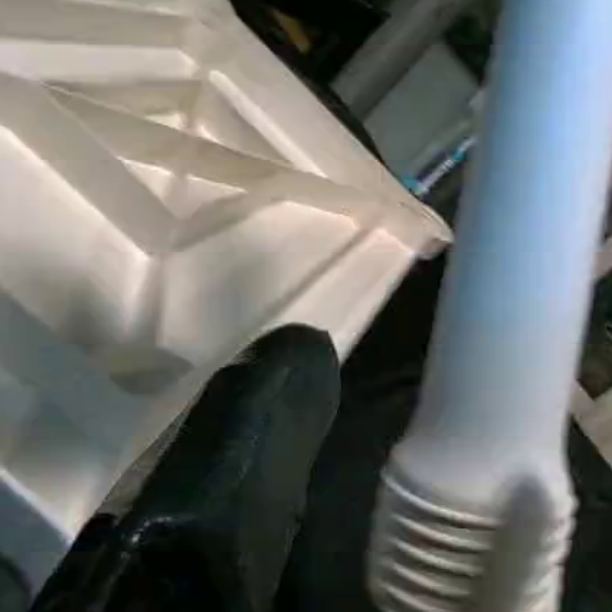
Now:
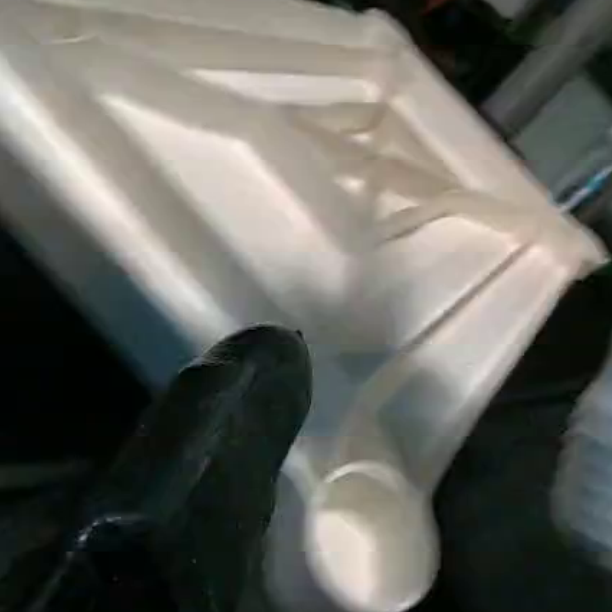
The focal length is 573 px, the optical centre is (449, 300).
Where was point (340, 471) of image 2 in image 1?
hidden
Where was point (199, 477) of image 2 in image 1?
on the gripper
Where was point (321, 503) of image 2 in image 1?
hidden
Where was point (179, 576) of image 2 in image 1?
on the gripper
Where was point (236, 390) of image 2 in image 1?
on the gripper
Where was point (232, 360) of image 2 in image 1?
on the gripper
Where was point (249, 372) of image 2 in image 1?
on the gripper
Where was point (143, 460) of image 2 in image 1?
on the gripper
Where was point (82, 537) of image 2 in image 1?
on the gripper
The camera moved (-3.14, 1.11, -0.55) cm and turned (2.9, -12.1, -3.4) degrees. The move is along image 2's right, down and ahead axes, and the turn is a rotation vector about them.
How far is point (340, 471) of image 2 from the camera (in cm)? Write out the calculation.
In image 1: hidden, so can't triangulate
Estimated depth: about 21.9 cm
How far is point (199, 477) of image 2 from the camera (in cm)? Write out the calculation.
In image 1: it moves with the camera, so can't triangulate
Estimated depth: about 6.2 cm
